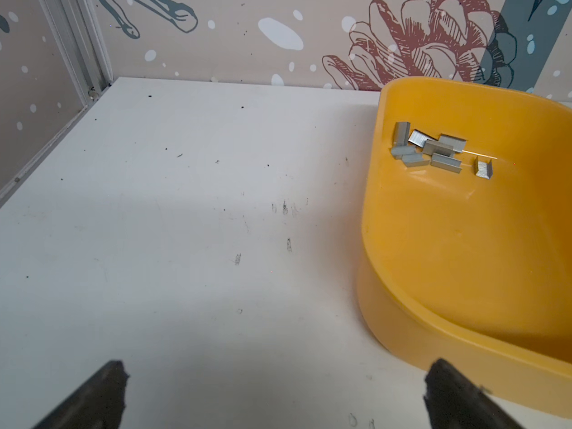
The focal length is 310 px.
If the tray at (501, 264) were shoved to the left across the picture, would it head toward the edge or the middle?
the middle
If the image were mistakenly rotated a full 360 degrees, which side of centre would the staples at (437, 149) land on, left or right?
right
Hooking the tray at (501, 264) and towing it leftward across the picture would take it which way, away from the centre or toward the centre?
toward the centre
